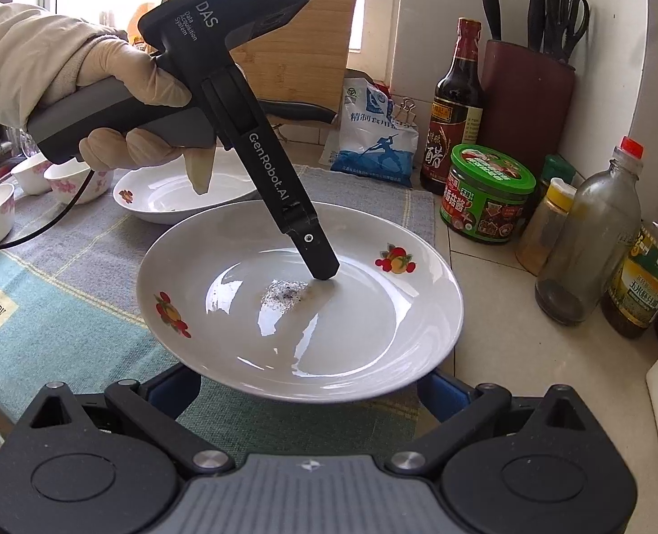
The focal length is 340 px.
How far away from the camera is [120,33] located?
148 millimetres

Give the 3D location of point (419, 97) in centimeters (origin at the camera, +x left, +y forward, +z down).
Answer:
(-14.3, 46.1, -26.5)

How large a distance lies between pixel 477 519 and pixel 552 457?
0.024 metres

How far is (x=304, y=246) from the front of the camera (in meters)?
0.159

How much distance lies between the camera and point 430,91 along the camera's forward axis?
1.476ft

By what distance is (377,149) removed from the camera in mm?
415

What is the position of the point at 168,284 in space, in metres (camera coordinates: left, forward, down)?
(0.079, 0.151, 0.008)

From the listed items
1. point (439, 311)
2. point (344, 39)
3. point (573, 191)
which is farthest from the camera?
point (344, 39)

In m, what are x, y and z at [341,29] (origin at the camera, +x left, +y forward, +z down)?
(-0.023, 0.402, -0.351)

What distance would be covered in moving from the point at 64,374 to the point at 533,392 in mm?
327

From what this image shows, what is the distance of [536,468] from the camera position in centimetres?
4.6

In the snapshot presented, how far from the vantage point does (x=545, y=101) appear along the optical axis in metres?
0.313

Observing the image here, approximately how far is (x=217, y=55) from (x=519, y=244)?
33.4 cm

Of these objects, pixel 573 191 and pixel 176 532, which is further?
pixel 573 191

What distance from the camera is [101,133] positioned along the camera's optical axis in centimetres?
14.8

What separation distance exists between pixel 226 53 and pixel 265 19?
3.0cm

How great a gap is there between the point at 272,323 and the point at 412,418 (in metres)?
0.098

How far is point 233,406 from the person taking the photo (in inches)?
6.80

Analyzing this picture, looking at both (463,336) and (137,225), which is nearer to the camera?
(463,336)

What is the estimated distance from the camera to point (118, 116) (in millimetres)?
149

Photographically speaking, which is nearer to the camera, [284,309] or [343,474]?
[343,474]

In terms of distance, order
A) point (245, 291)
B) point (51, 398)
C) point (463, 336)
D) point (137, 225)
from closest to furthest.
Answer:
point (51, 398), point (245, 291), point (463, 336), point (137, 225)

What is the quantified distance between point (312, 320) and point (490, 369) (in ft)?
0.453
